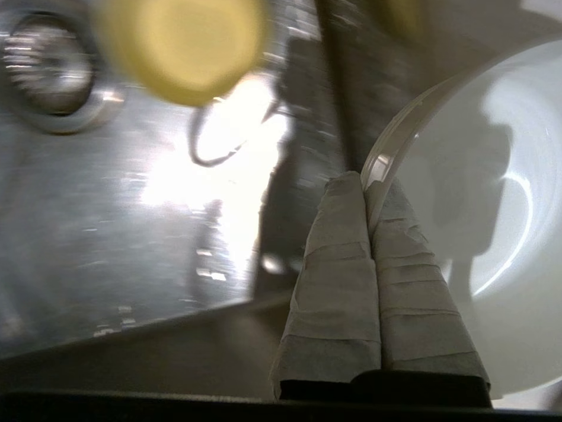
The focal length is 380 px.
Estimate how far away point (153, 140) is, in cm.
35.6
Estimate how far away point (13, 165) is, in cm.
34.9
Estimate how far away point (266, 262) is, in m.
0.397
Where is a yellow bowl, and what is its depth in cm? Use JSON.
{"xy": [179, 45], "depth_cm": 33.3}
